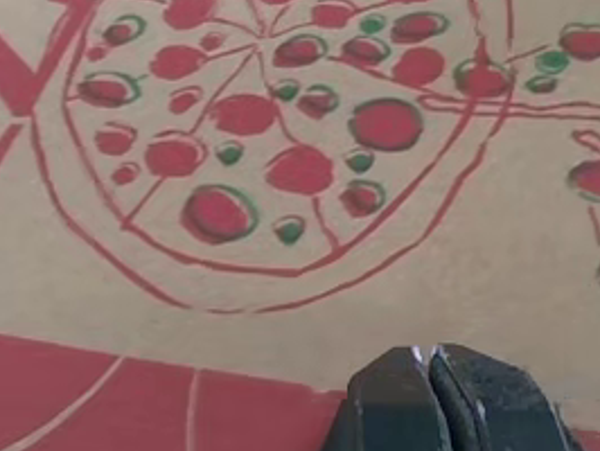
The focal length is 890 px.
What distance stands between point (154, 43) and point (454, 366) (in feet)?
0.280

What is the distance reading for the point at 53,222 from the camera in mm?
132

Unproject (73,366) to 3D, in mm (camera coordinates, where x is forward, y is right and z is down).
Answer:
(115, -29, 18)

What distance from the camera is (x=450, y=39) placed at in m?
0.140

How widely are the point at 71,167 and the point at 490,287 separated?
6.7cm

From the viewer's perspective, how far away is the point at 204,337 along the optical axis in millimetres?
114

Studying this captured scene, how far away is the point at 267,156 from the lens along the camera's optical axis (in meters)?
0.132

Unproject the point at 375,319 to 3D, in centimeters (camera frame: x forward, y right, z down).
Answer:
(11.1, 1.0, 1.2)

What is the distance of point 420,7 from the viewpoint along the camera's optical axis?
0.146 m

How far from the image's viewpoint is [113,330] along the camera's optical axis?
0.117 m

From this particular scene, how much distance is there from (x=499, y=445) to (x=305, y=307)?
1.71 inches

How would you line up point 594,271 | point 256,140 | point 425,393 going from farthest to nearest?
point 256,140
point 594,271
point 425,393

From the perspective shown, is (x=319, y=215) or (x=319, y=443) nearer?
(x=319, y=443)

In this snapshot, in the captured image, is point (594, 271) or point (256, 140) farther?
point (256, 140)

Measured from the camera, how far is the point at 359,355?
0.108 metres

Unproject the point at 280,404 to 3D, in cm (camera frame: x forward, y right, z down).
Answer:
(10.6, -0.2, 2.1)

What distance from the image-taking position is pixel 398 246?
0.117 metres

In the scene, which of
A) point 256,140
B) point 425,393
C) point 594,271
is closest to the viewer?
point 425,393

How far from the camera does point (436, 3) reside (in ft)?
0.477

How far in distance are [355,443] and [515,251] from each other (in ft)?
0.151

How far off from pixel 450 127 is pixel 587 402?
0.047m
